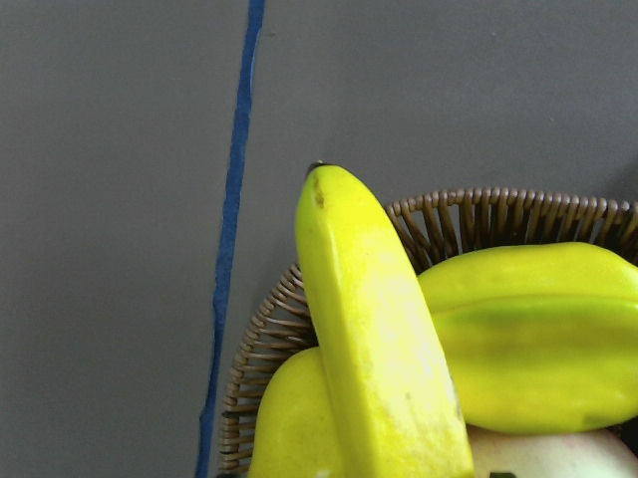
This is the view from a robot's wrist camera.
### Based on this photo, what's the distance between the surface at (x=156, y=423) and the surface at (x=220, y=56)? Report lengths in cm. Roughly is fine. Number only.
22

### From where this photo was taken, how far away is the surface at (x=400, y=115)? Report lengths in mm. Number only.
242

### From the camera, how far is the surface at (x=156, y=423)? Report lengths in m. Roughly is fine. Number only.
0.27

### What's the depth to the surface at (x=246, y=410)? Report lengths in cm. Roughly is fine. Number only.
22

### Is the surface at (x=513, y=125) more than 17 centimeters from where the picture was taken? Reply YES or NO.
YES

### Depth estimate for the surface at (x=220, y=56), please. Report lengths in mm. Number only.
269

